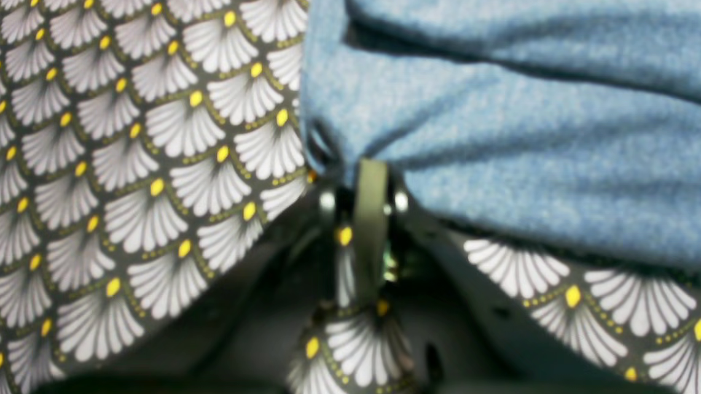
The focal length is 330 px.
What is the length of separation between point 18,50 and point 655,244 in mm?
285

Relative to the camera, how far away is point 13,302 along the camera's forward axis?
130mm

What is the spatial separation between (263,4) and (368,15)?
0.061 m

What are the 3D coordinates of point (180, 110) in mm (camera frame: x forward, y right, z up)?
(146, -74, 38)

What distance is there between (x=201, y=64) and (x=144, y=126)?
0.121 feet

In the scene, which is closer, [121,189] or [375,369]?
[375,369]

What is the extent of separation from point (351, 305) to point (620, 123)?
108mm

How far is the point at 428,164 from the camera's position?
0.114 meters

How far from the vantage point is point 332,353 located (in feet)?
0.367

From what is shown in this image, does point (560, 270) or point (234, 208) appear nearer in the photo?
point (560, 270)

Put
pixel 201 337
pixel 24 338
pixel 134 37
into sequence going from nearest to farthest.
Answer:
pixel 201 337 < pixel 24 338 < pixel 134 37

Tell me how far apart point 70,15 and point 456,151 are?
20.1 cm

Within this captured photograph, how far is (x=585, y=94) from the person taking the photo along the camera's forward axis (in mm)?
112

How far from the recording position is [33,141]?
0.498 ft

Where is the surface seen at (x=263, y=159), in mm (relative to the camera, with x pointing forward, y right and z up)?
(135, -35, 15)

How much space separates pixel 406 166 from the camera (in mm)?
115

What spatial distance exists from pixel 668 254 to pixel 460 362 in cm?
8.7

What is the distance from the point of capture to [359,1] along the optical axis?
0.125m

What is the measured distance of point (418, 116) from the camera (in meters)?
0.115

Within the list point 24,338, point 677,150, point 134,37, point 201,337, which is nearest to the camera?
point 201,337

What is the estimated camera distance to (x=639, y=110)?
0.353ft

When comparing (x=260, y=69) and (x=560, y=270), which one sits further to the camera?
(x=260, y=69)

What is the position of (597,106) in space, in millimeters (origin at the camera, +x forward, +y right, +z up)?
(110, 82, 30)
